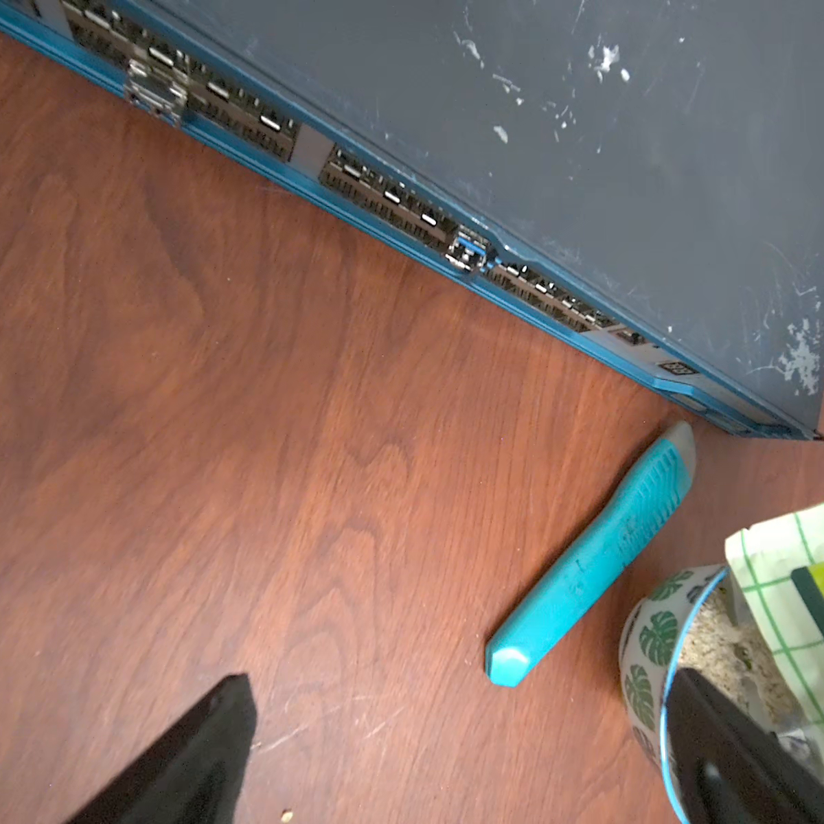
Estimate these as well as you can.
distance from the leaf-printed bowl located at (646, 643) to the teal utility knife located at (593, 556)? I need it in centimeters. 4.2 centimeters
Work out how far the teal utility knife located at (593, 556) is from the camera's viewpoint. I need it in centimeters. 21.9 centimeters
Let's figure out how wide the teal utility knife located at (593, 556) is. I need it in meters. 0.028 meters
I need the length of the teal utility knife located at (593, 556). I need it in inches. 6.1 inches
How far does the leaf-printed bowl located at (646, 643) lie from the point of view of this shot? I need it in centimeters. 21.0 centimeters
